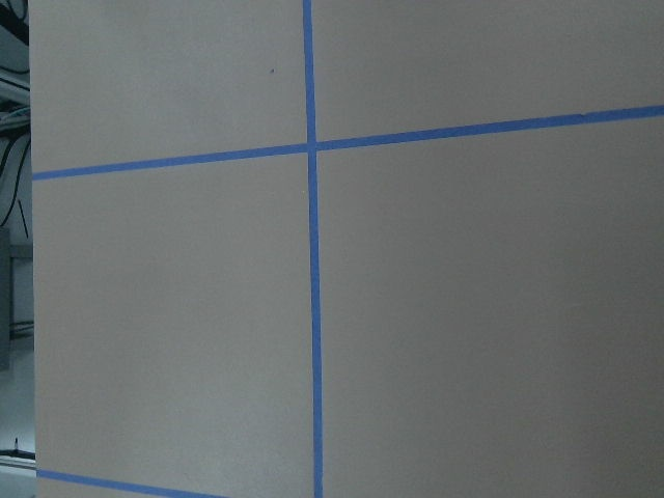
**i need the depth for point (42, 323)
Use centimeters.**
approx. 62.6 cm

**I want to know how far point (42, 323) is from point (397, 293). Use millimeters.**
approx. 467 mm

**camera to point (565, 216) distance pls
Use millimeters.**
approx. 446 mm

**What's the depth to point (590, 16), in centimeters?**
approx. 43.9 cm

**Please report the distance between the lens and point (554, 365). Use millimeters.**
approx. 449 mm

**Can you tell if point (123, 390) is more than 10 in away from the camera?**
yes

